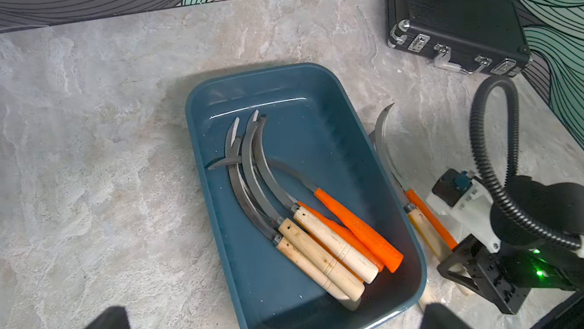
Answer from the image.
**Question:** Robot, is the dark teal tray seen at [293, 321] under 20 cm from your finger tips?
**Answer:** No

**Question:** gripper to the outermost wooden-handled sickle seen at [328, 264]: go left or go right? Tell me briefly.
**Answer:** It's right for the outermost wooden-handled sickle seen at [328, 264].

**Question:** Report the distance the outermost wooden-handled sickle seen at [328, 264] lies ahead of the fingertips along the gripper's heading. (in cm) Tell me briefly.
**Answer:** 22.5 cm from the fingertips.

